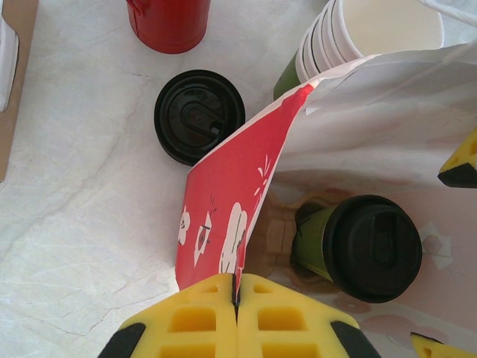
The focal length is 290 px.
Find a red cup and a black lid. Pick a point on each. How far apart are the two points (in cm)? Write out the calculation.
Red cup: pixel (171, 26), depth ≈ 29.6 cm
Black lid: pixel (199, 110), depth ≈ 29.8 cm
Difference across the image ≈ 8.9 cm
Depth difference = 29.8 − 29.6 = 0.2 cm
Distance = √(difference across the image² + depth difference²) = √(8.9² + 0.2²) = 8.9 cm
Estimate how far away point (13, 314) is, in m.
0.28
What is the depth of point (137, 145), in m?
0.33
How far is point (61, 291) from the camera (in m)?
0.29
